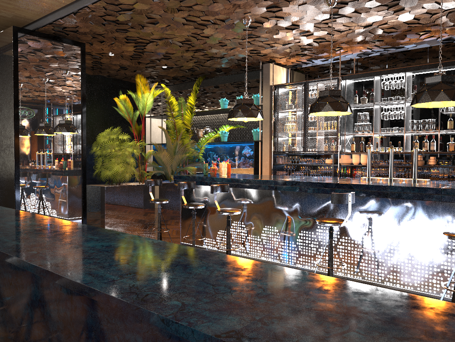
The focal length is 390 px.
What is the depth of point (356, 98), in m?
7.839
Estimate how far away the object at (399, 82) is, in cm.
739.2
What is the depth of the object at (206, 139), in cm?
1049.9
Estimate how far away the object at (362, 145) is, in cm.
776.8
